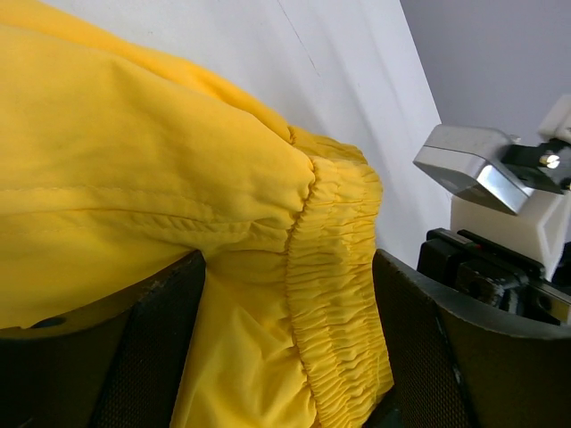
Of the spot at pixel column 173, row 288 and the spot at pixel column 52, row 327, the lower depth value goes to the spot at pixel column 52, row 327.
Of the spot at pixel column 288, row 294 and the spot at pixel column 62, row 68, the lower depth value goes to the spot at pixel column 62, row 68.
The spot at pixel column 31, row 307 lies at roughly 0.10 m from the camera.
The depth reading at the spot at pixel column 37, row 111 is 0.09 m.
